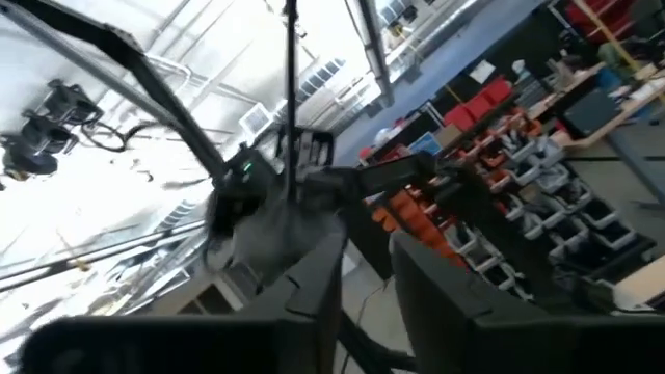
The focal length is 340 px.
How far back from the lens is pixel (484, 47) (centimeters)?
Approx. 438 cm
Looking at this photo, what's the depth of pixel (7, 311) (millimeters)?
Approx. 3640 mm
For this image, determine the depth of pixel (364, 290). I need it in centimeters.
Approx. 496 cm
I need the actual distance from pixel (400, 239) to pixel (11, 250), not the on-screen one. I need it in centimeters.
Approx. 411 cm
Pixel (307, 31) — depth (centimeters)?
Approx. 337 cm
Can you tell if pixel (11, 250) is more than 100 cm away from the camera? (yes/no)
Yes
